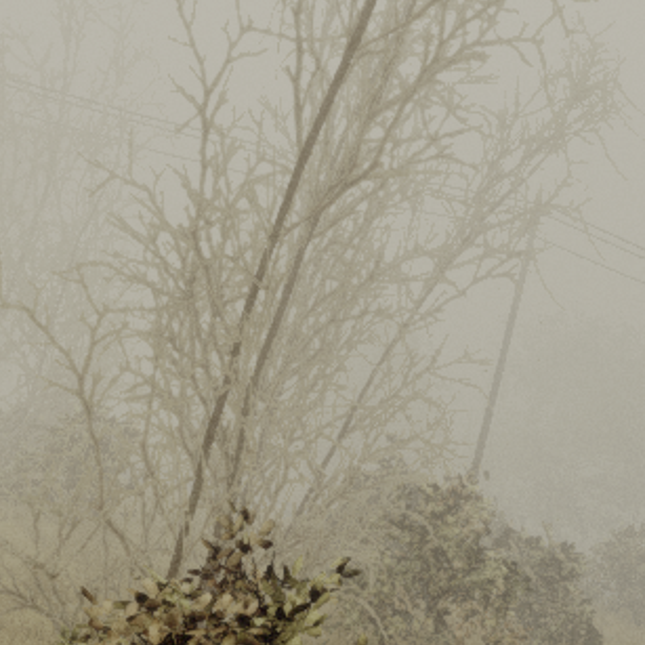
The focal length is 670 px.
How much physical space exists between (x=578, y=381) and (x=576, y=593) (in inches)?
1240

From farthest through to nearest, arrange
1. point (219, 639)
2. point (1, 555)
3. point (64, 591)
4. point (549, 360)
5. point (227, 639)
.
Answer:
point (549, 360), point (1, 555), point (64, 591), point (219, 639), point (227, 639)

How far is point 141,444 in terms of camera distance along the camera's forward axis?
21.2ft

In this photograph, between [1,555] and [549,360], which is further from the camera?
[549,360]

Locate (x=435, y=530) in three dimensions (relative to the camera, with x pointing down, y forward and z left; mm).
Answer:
(3323, 10307, -1852)

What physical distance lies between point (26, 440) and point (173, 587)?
61.6 ft

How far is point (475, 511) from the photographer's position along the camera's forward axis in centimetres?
1045

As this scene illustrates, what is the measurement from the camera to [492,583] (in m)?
10.6

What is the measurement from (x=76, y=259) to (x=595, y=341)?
109 ft

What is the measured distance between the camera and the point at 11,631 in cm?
840

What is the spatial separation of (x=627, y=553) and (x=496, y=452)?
20.2 m

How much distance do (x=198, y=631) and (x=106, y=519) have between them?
2.72 meters

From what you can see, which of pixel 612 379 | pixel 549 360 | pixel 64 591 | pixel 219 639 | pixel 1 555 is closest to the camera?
pixel 219 639

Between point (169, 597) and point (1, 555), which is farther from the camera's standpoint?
point (1, 555)

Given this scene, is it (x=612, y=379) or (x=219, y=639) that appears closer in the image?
(x=219, y=639)

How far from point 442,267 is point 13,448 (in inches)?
567

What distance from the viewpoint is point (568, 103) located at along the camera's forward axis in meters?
12.0

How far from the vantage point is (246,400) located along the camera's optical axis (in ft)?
22.8

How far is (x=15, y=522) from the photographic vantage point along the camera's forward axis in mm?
13795

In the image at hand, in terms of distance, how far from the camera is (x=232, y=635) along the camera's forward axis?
131 inches

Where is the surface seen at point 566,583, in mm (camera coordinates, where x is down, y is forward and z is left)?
(5628, 13543, -5280)

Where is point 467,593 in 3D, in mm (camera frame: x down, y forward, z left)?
(4669, 11013, -2532)
